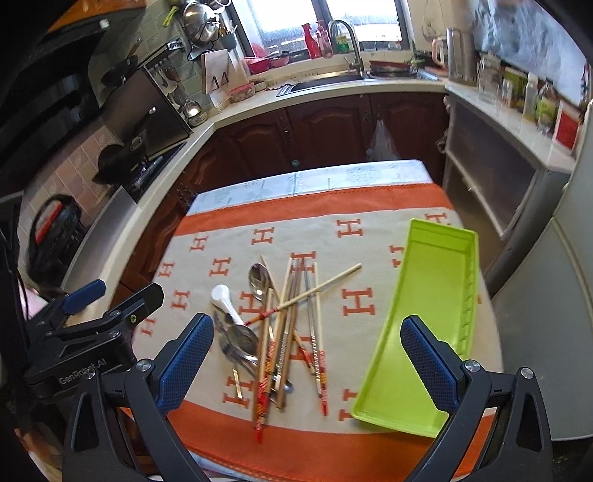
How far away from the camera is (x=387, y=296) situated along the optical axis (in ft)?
1.050

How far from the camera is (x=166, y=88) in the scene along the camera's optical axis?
0.773m

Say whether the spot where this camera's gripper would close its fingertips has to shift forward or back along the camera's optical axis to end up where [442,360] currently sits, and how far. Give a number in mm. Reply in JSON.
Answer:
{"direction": "back", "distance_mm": 56}

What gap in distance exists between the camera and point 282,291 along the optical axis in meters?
0.363

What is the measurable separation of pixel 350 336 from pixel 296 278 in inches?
5.25

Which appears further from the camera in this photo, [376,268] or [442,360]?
[376,268]

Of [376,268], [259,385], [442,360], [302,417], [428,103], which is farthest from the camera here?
[428,103]

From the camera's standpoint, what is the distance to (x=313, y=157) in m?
1.035

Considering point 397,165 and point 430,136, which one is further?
point 430,136

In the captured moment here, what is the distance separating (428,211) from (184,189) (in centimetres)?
78.0

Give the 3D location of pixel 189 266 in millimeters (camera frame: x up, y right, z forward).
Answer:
(-26, -266, 464)

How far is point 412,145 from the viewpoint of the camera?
36.43 inches

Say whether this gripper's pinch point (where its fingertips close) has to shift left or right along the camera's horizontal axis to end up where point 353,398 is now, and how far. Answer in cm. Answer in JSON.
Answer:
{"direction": "right", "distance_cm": 5.9}

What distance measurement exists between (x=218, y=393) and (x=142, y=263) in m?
0.459

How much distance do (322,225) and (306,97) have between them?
70.5cm

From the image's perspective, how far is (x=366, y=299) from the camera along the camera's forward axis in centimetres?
32.6

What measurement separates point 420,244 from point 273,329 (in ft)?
0.906

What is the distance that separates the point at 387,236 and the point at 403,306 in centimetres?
13.6

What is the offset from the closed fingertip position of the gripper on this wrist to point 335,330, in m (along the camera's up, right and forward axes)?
(-0.072, 0.040, 0.180)

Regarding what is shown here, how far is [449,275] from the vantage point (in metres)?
0.307

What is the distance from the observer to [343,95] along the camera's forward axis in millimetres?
773

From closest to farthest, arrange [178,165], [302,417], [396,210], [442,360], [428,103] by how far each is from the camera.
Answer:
[442,360] < [302,417] < [396,210] < [178,165] < [428,103]

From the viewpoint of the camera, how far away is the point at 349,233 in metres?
0.408

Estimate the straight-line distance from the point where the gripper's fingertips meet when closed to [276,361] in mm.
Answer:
199

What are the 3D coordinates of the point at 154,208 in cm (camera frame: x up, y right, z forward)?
(13.9, -46.2, 56.7)

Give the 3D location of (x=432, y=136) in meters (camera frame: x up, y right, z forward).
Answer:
(0.570, 0.607, 0.865)

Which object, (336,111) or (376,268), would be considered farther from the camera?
(336,111)
